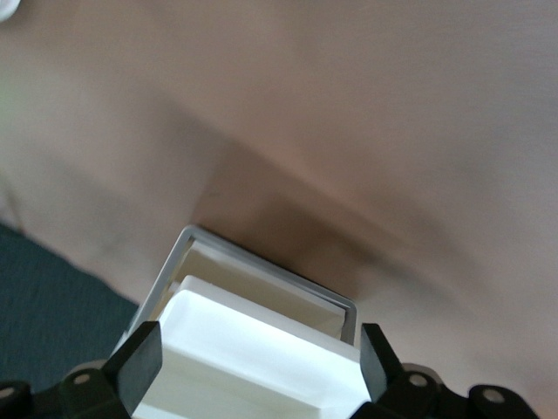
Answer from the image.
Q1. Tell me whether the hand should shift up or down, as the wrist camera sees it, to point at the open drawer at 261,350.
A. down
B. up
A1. A

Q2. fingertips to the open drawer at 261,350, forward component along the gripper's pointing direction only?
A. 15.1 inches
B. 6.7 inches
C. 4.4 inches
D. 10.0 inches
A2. C

